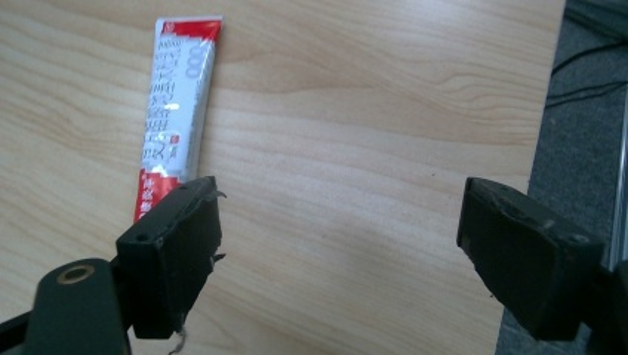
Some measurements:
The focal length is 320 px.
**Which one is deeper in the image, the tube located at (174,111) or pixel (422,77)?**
Pixel (422,77).

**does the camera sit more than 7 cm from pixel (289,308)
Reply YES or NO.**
YES.

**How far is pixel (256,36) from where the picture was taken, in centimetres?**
17.0 cm.

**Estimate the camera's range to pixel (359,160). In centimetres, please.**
15.4 cm.

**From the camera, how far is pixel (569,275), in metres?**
0.061 m.

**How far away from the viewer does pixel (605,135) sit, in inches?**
33.3 in.

